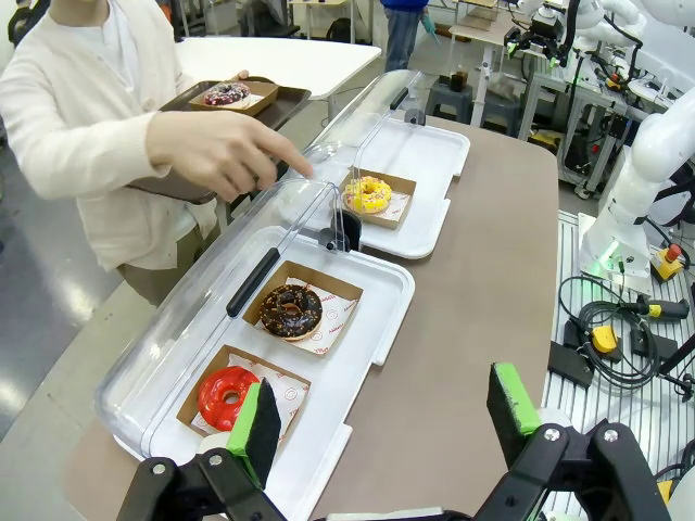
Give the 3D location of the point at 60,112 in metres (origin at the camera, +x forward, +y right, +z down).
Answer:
(0.407, -0.389, -0.209)

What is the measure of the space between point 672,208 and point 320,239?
211.2 cm

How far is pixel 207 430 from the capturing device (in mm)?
457

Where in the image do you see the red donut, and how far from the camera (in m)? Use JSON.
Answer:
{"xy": [227, 396], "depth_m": 0.489}

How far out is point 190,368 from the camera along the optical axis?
343 millimetres

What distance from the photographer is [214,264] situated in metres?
0.450

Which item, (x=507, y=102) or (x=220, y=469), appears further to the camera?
(x=507, y=102)

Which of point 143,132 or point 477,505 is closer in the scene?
point 143,132

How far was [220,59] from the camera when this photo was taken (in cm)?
147.7

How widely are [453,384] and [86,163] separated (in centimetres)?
54.4

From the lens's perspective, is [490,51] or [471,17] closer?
[490,51]

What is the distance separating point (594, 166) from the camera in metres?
2.173

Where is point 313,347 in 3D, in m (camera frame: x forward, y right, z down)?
(0.565, -0.047, 0.120)

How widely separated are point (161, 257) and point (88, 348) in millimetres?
1162

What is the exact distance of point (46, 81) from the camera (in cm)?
36.7

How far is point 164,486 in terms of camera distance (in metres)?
0.080

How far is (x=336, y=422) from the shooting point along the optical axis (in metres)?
0.488

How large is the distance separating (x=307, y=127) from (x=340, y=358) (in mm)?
2273
